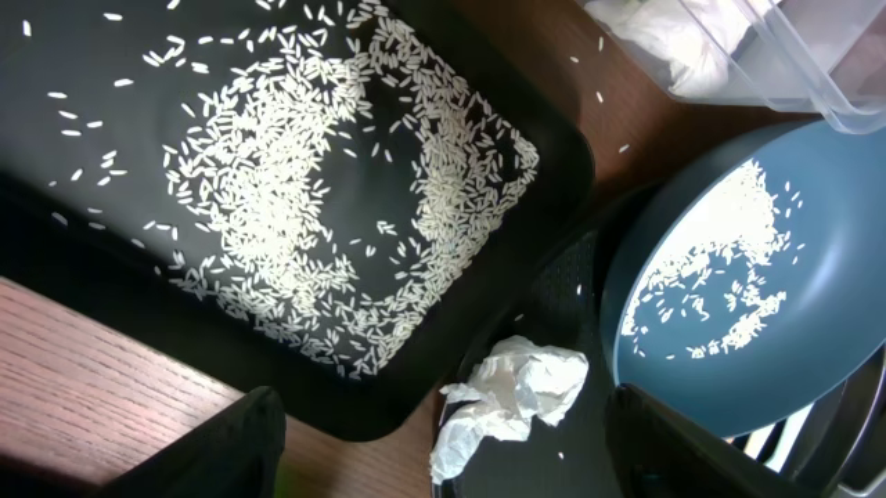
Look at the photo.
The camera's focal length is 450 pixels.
[INFO] tool tip to the white tissue seen at 523,385 along axis: 0.116 metres.
[INFO] end effector tip to the shallow black tray seen at 78,264 distance: 0.191 metres.
[INFO] the white tissue seen at 523,385 side relative to gripper (left/right): Right.
